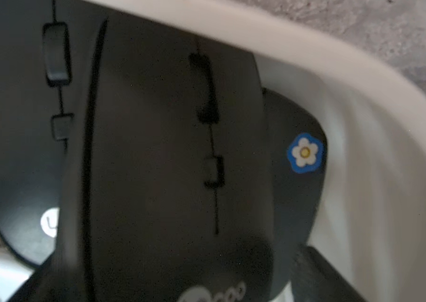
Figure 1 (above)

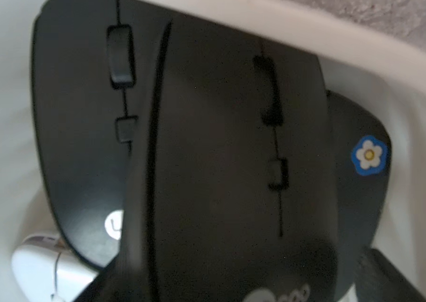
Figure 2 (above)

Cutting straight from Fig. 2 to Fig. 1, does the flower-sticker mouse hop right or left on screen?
left
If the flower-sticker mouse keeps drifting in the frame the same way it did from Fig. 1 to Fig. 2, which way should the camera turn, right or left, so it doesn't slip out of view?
right
